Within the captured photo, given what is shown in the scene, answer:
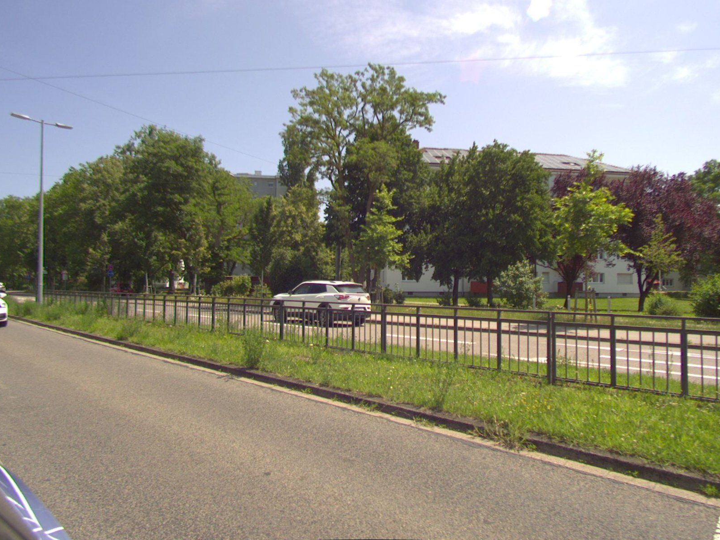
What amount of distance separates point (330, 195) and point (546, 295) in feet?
45.1

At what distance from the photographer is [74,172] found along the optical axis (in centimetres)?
6106

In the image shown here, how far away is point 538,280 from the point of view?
2286 centimetres

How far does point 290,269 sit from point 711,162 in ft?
195

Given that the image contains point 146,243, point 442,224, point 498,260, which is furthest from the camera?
point 146,243

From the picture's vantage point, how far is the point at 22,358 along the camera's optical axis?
353 inches

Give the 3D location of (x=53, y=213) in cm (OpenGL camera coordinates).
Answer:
(-4465, 810, -6688)

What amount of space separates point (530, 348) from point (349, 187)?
24.1 m

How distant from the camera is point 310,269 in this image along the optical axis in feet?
110

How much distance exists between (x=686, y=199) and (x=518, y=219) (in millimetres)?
14043

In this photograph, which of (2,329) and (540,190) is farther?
(540,190)

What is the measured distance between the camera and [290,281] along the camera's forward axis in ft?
108

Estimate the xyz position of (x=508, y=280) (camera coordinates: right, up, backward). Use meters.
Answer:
(7.80, -0.51, -23.30)

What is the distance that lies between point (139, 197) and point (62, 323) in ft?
100

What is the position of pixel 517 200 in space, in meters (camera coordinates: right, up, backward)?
(8.96, 3.82, -25.26)

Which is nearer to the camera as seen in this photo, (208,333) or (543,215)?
(208,333)

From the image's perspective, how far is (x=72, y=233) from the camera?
207 ft

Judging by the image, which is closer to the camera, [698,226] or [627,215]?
[627,215]

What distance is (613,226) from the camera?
1554 cm

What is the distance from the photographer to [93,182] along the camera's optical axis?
183 feet

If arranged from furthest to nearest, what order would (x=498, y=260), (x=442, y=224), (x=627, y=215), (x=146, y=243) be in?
(x=146, y=243), (x=442, y=224), (x=498, y=260), (x=627, y=215)

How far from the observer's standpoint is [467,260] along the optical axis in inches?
1026

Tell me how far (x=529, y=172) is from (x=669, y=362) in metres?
19.8
